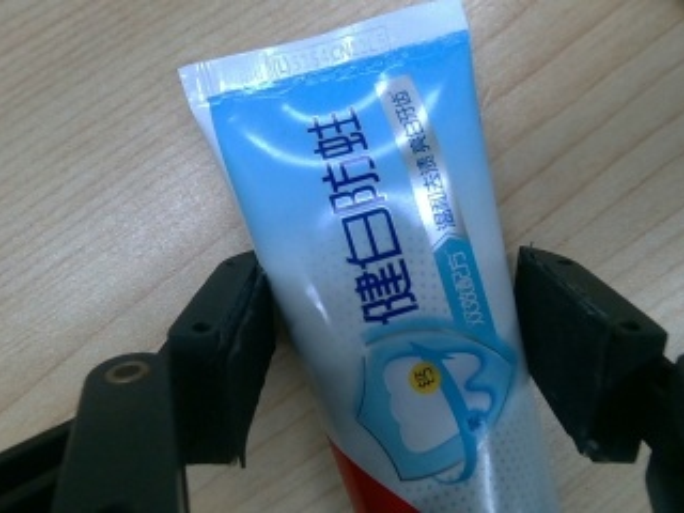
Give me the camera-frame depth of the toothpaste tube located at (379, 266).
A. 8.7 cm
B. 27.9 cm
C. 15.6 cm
A
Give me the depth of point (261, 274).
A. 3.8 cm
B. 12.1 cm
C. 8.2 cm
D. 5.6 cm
C
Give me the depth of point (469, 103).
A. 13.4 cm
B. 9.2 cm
B
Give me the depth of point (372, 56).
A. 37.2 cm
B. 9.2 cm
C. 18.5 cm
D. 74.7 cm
B
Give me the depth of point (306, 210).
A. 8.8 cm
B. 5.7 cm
A
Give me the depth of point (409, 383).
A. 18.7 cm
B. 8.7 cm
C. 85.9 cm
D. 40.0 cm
B
